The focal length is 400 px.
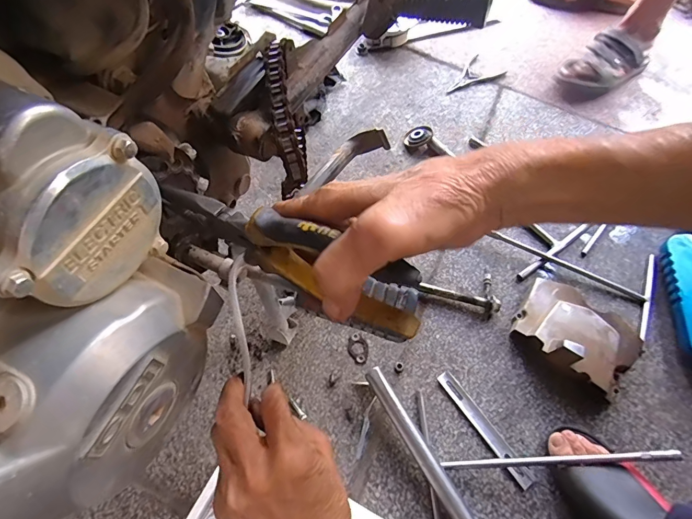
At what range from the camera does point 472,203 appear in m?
0.181

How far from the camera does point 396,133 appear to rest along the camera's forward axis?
85.3 cm

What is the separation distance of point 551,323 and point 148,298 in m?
0.558

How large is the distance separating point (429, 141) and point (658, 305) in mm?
482

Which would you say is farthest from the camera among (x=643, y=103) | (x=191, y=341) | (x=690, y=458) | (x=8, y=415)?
(x=643, y=103)

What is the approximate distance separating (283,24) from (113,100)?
0.982m

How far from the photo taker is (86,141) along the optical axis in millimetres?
165

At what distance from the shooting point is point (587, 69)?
91.3 centimetres

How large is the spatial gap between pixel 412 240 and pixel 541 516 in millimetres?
528

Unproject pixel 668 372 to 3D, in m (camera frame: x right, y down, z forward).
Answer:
(0.482, 0.168, 0.621)

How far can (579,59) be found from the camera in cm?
91.6

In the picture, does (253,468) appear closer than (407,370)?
Yes

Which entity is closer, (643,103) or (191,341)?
(191,341)

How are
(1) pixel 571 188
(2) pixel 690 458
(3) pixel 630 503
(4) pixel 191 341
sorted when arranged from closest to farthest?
(1) pixel 571 188 → (4) pixel 191 341 → (3) pixel 630 503 → (2) pixel 690 458

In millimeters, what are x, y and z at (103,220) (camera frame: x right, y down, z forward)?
(-109, -18, 174)

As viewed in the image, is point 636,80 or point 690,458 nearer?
point 690,458

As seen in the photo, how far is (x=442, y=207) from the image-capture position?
17.5cm

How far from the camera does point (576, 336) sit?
58.5 centimetres

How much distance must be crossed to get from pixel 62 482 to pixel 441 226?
20.5 cm

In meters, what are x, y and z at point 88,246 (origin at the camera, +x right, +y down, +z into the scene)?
(-0.114, -0.006, 0.171)

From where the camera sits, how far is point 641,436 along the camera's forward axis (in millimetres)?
574

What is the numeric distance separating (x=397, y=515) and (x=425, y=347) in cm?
21.9

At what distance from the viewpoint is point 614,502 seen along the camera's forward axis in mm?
474
